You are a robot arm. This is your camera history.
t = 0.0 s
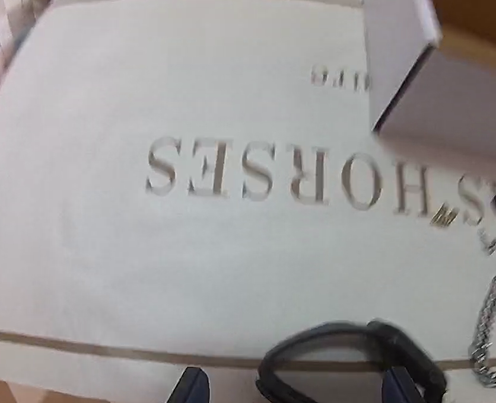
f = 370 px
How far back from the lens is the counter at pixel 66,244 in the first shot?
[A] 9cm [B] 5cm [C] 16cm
[C]
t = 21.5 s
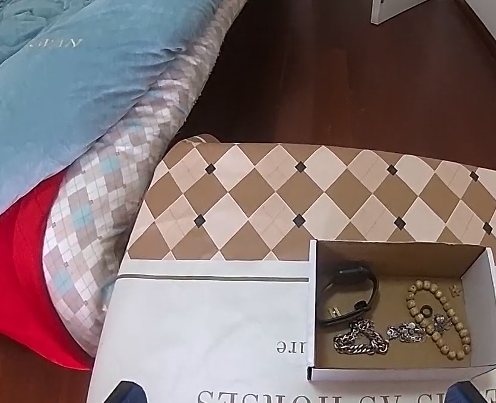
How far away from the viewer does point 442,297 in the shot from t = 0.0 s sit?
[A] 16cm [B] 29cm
[A]
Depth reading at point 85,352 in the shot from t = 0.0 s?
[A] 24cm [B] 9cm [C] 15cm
[C]
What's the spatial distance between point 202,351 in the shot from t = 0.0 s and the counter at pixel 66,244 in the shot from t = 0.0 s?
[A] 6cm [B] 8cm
[B]
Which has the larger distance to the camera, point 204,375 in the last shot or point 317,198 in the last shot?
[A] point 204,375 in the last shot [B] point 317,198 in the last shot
[B]
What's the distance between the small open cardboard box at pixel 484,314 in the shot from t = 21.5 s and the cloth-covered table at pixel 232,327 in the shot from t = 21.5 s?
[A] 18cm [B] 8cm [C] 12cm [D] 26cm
[D]
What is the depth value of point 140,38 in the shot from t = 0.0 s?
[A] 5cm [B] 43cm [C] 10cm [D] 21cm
[D]
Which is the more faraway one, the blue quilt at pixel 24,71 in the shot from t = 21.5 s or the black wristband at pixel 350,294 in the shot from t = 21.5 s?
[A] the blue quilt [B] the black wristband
[A]
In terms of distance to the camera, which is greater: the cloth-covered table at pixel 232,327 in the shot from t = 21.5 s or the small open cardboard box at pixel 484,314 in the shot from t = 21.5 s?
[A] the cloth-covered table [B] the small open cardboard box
[A]
